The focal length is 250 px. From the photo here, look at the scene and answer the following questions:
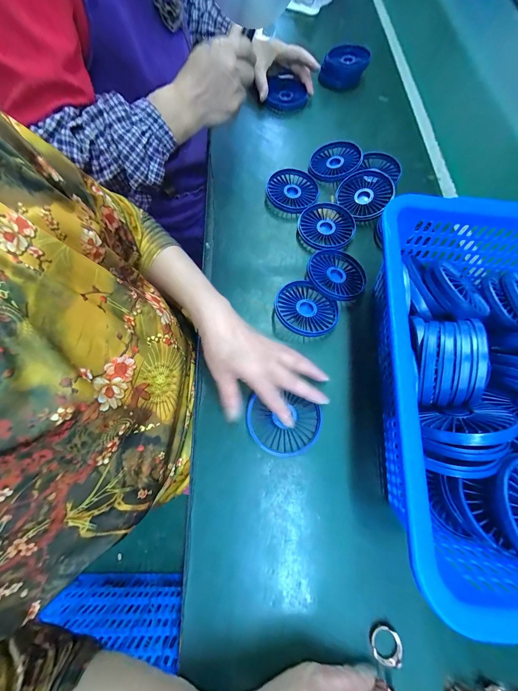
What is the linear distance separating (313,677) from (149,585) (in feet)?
2.74

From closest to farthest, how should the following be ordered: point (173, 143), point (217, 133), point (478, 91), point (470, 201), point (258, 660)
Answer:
point (258, 660) → point (470, 201) → point (173, 143) → point (217, 133) → point (478, 91)

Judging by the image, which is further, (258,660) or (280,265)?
(280,265)

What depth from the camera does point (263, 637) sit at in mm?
237

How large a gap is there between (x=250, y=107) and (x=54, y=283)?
548mm

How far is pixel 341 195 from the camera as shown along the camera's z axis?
43.6 centimetres

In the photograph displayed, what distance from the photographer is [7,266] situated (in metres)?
0.15

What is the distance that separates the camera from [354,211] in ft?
1.41

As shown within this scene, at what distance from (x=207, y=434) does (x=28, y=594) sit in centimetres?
17.8

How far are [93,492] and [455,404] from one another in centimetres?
33.2

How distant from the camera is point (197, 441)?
0.30 metres

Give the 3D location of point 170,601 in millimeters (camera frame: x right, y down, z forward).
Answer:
(-250, 724, 711)

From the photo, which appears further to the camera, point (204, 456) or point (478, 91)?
point (478, 91)

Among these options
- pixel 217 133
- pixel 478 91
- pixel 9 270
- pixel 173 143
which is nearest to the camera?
pixel 9 270

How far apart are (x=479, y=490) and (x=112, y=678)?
0.37m

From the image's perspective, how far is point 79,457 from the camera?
185mm

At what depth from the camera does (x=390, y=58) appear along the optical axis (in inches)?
19.64

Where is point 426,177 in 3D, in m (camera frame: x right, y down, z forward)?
(0.312, -0.315, 0.469)

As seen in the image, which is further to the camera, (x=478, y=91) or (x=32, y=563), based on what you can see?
(x=478, y=91)

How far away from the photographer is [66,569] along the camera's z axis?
188mm

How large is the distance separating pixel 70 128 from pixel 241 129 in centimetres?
31.1

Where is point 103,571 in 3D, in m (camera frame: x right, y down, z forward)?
(-0.501, 0.729, 0.810)

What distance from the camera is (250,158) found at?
46.2 centimetres
